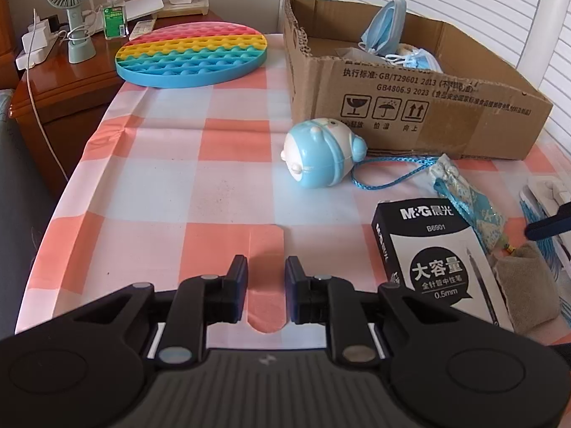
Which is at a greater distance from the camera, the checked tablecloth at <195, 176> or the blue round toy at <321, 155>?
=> The checked tablecloth is further.
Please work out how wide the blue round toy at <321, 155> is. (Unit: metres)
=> The blue round toy at <321, 155>: about 0.049 m.
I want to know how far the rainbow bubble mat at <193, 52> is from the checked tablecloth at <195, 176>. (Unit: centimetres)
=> Best guess: 19.9 cm.
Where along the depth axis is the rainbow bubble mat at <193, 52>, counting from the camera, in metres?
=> The depth is 0.340 m.
